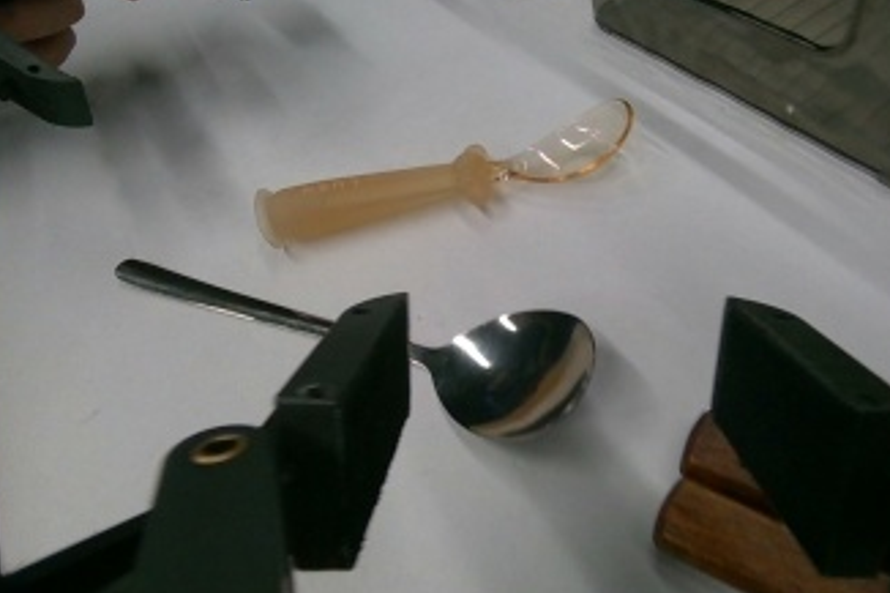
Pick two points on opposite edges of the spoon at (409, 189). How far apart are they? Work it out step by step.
Physical size ≈ 12.7 cm
Endpoints: (261, 228), (626, 134)
Size in pixels = √((626 − 261)² + (228 − 134)²) = 377 px
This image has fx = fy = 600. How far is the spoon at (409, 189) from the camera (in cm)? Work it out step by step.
Depth = focal length × physical size ÷ size in pixels = 600 × 12.7 ÷ 377 = 20.2 cm
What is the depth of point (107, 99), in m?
0.301
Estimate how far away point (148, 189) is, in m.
0.247
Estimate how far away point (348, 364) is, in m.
0.075
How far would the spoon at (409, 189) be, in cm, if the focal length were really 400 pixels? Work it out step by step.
Depth = focal length × physical size ÷ size in pixels = 400 × 12.7 ÷ 377 = 13.5 cm
